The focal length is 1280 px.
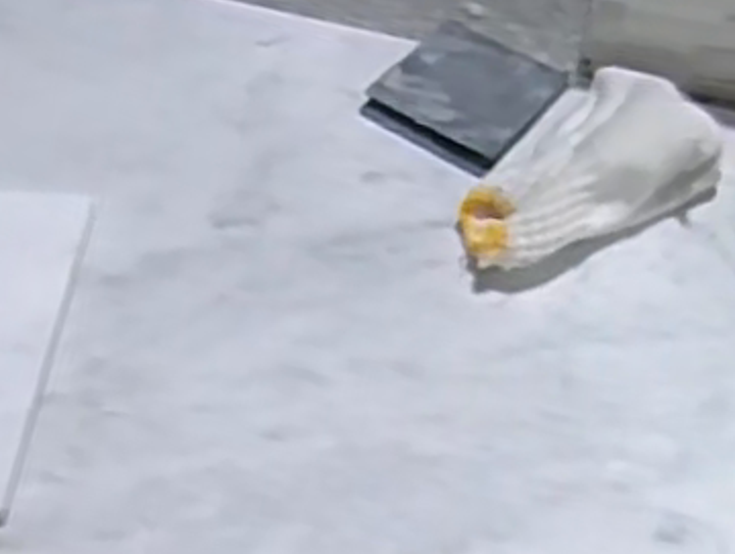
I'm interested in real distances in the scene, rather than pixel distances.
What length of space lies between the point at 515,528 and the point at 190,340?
15.6cm

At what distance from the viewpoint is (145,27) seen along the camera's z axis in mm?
638

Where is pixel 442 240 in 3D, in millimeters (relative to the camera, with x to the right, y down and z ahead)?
(32, -16, 553)

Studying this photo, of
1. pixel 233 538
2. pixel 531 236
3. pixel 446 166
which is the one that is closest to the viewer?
pixel 233 538

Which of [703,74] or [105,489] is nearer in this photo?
[105,489]

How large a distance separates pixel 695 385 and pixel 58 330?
260 mm

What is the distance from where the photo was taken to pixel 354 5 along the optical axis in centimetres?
66.4

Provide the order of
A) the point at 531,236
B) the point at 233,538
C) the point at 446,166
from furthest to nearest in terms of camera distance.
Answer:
the point at 446,166, the point at 531,236, the point at 233,538

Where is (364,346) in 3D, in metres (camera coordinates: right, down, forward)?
(-0.001, 0.029, 0.526)

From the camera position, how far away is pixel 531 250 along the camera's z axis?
20.60 inches

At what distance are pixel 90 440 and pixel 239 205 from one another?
128 millimetres

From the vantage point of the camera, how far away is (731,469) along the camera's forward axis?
1.589ft

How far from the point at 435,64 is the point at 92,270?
0.189m

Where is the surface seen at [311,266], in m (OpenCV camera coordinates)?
(-0.024, -0.004, 0.552)

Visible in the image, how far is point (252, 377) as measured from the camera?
0.518 meters

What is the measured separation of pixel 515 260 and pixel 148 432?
16.2 cm

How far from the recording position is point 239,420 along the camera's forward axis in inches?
19.95

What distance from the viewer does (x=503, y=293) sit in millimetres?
540

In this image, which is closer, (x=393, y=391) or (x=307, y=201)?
(x=393, y=391)

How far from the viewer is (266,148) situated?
0.591 m

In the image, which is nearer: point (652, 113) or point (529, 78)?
point (652, 113)

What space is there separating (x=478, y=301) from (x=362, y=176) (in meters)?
0.083

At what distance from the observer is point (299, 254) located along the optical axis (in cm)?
55.6
